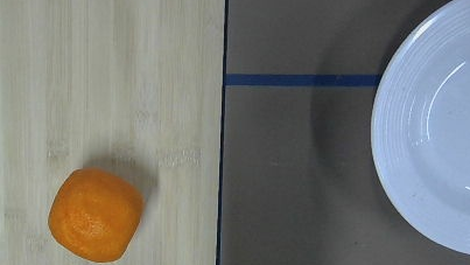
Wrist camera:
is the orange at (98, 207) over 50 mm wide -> yes
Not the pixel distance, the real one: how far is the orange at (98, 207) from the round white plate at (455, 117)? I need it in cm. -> 31.0 cm
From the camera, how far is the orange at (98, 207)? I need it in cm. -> 41.2 cm
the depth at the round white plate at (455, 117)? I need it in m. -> 0.461 m
